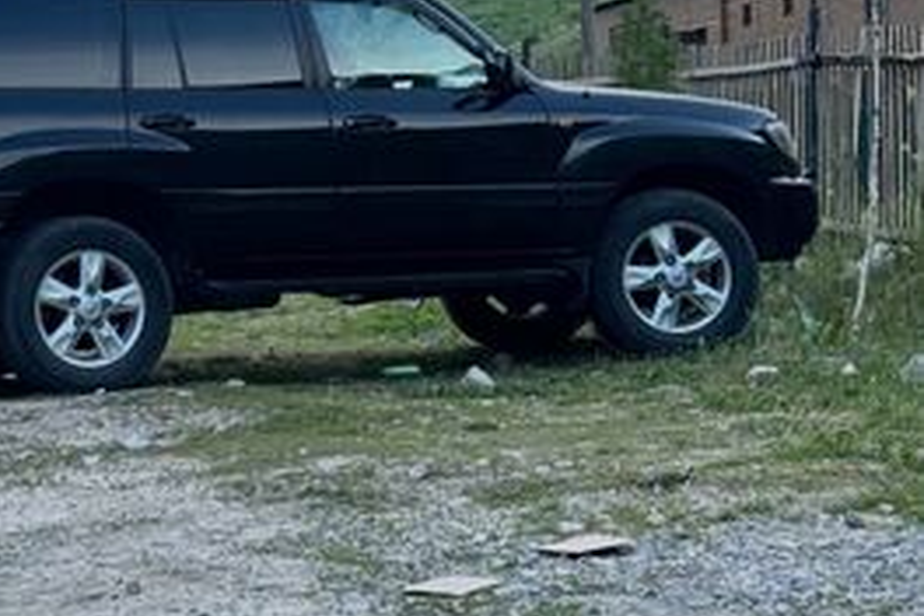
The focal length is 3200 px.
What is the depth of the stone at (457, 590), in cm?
942.2
